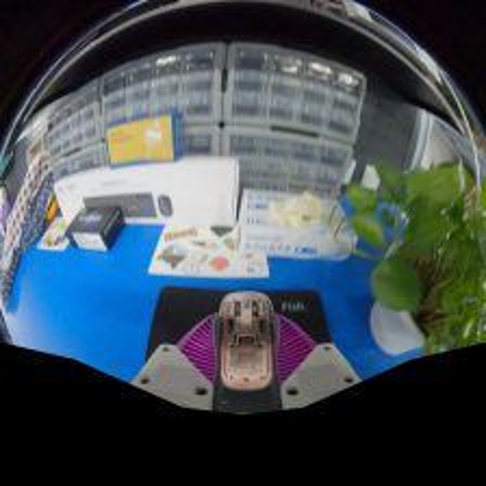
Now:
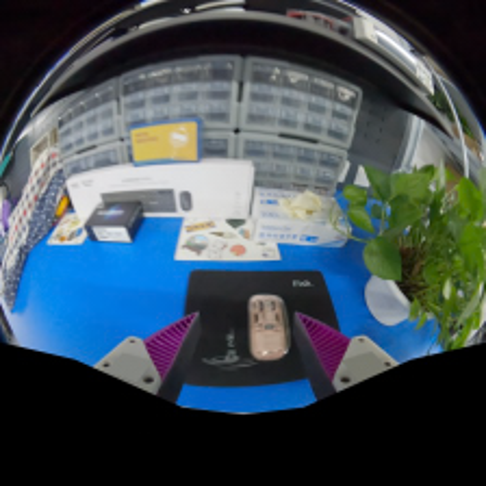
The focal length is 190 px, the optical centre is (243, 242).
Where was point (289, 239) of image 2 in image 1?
[281, 251]
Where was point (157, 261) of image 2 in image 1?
[130, 273]
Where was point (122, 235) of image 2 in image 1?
[98, 243]
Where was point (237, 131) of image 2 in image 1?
[222, 125]
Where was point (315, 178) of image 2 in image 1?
[316, 178]
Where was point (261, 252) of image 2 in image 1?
[246, 267]
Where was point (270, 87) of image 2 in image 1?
[258, 74]
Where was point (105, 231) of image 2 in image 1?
[83, 237]
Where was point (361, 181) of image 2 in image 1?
[369, 182]
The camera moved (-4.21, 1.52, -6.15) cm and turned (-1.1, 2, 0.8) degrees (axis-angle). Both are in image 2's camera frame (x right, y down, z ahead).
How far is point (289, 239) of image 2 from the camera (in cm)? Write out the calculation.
Same point in image 1: (281, 251)
Lens distortion: small
Corrected for the turn = (281, 251) rotated by (1.1, -2, -0.8) degrees = (274, 247)
Parallax in x = 274 - 289 = -15 px
Pixels from centre = 274 - 243 = 31 px
Depth = (focal length * move right - pixels from centre * move ahead) / parallax = (190 * (-4.21) - 31 * (-6.15)) / (-15) = (-799.9 - (-190.65)) / (-15) = -609.25 / (-15) = 40.6 cm
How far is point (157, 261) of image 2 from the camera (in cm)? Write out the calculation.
Same point in image 1: (130, 273)
Lens distortion: too large to triangulate
Depth by eye ≈ 35.2 cm
